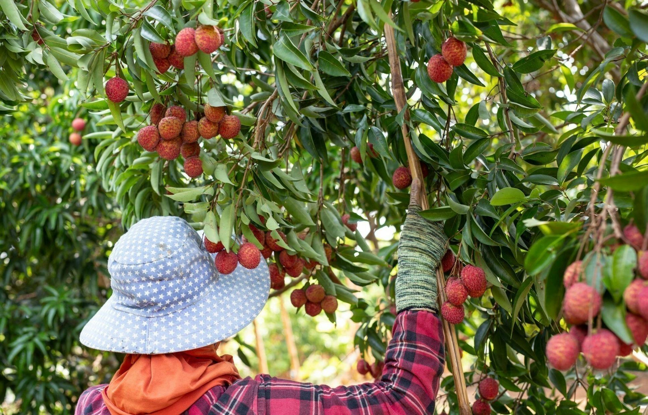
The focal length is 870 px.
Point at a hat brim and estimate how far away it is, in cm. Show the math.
Pixel: (184, 321)
Edges: (85, 345), (269, 292)
Size in pixels = √((269 − 85)² + (345 − 292)²) = 191 px
Actual size ≈ 33.6 cm
Depth = focal length × actual size ÷ size in pixels = 870 × 33.6 ÷ 191 = 153.0 cm
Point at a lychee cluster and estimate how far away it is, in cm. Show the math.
Pixel: (446, 59)
Edges: (431, 79), (461, 41)
Size in pixels = √((461 − 431)² + (79 − 41)²) = 48 px
Actual size ≈ 8.0 cm
Depth = focal length × actual size ÷ size in pixels = 870 × 8.0 ÷ 48 = 145.0 cm
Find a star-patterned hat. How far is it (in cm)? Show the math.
Pixel: (172, 293)
Edges: (85, 325), (269, 281)
Size in pixels = √((269 − 85)² + (325 − 281)²) = 189 px
Actual size ≈ 33.1 cm
Depth = focal length × actual size ÷ size in pixels = 870 × 33.1 ÷ 189 = 152.4 cm
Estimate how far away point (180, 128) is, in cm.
155.8
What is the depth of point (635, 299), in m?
1.062
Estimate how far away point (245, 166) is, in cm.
162.5
